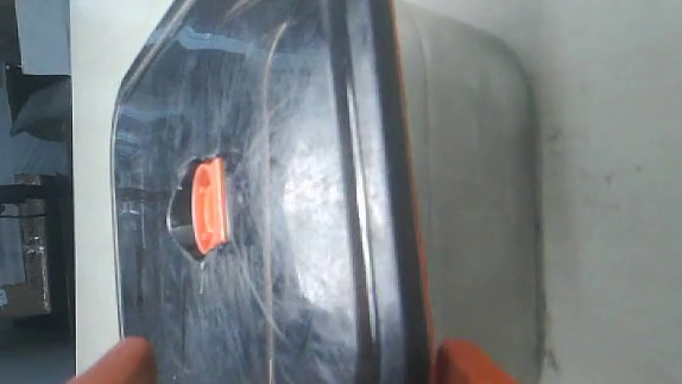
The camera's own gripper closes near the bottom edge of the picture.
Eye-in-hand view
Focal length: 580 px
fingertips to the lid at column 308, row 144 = Right: 0.3 centimetres, up: 4.4 centimetres and forward: 2.4 centimetres
